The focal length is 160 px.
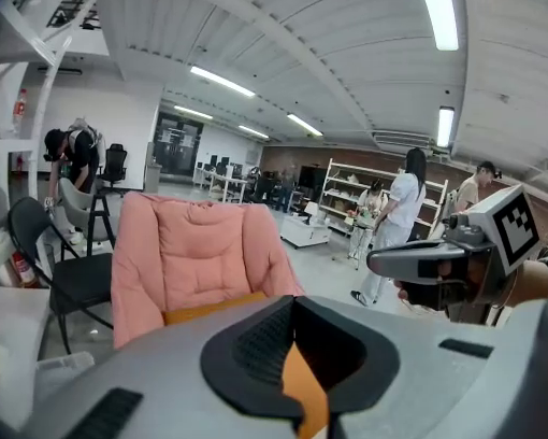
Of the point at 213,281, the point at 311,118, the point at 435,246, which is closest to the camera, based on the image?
the point at 435,246

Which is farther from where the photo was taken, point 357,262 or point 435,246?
point 357,262

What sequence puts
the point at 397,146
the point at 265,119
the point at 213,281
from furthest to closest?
the point at 265,119, the point at 397,146, the point at 213,281

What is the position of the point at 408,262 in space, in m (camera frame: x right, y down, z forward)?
(0.131, 0.043, 0.124)

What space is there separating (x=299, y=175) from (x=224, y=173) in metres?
2.488

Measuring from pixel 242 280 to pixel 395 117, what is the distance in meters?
3.888

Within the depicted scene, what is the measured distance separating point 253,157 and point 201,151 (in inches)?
69.63

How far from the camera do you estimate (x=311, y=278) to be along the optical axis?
1923 mm

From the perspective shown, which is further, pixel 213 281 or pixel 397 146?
pixel 397 146

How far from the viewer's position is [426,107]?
1651 millimetres

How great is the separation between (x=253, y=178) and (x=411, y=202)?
14.178ft

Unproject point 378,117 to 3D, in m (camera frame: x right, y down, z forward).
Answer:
(2.208, -2.228, 2.726)

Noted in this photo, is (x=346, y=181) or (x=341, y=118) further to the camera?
(x=346, y=181)

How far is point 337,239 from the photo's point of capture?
144.72 inches

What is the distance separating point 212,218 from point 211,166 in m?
5.107

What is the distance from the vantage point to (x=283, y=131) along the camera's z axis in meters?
5.111

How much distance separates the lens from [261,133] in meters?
5.103

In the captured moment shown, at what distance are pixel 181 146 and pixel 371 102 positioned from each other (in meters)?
5.536

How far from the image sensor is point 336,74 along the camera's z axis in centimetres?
192.7

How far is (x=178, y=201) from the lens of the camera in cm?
62.5

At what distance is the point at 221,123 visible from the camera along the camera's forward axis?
4.937 meters

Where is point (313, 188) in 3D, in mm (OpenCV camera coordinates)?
(1217, -967, 4916)

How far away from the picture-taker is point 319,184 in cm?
475.1
